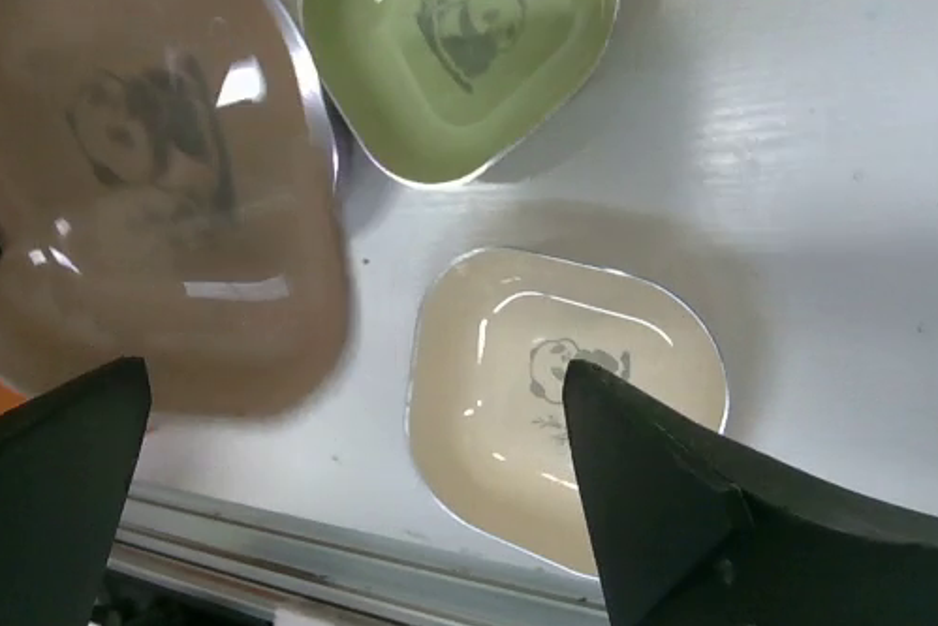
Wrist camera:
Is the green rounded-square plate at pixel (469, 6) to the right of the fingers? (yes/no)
yes
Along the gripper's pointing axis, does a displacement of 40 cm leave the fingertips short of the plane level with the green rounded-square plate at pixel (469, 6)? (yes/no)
no
